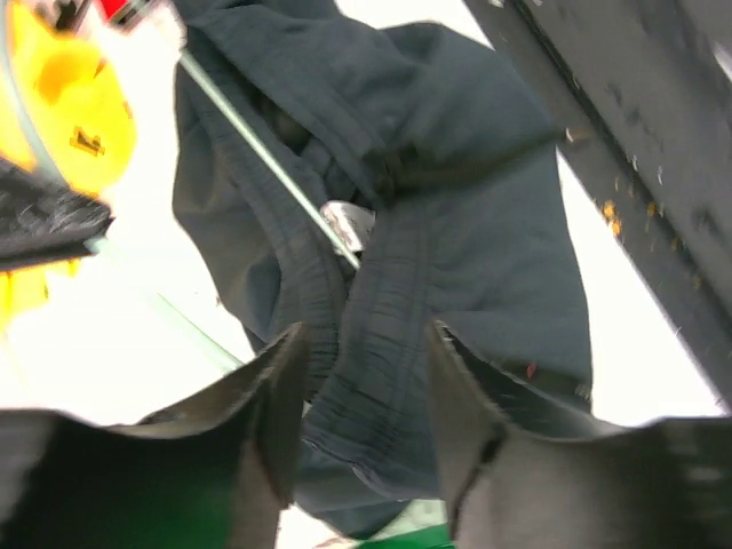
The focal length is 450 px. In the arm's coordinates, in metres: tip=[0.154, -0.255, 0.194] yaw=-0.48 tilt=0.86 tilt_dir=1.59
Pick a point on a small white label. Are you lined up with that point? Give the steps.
Small white label: at (351, 222)
Where the gripper would land if it went straight down: (474, 280)
Offset right in the image ≈ -0.077 m
Offset up in the image ≈ 0.032 m
Image right, in the arm's axes = (cos(yaw), sin(yaw)) = (cos(-0.48), sin(-0.48)) = (0.887, -0.462)
Image up, in the arm's axes = (-sin(yaw), cos(yaw)) = (0.462, 0.887)
Move = offset right × image right + offset up × image up = -0.077 × (0.887, -0.462) + 0.032 × (0.462, 0.887) = (-0.054, 0.064) m
New position = tip + move = (0.154, -0.255) + (-0.054, 0.064) = (0.100, -0.191) m
Length of the move = √((-0.054)² + 0.064²) = 0.084 m
Lined up (within 0.02 m)? 0.084 ≥ 0.02, so no
